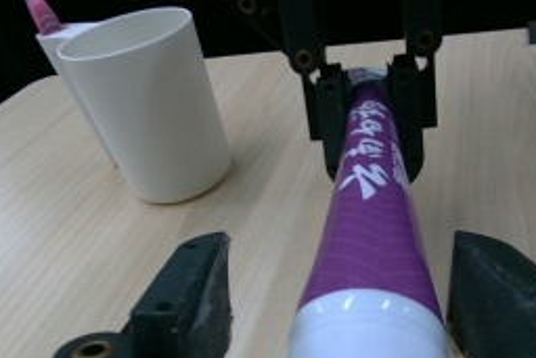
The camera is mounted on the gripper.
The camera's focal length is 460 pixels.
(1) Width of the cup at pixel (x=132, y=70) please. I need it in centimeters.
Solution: Just about 6.8 cm.
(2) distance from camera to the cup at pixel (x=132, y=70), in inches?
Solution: About 8.9 in from the camera.
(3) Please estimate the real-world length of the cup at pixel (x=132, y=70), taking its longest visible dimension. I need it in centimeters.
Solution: It comes to about 11.5 cm.
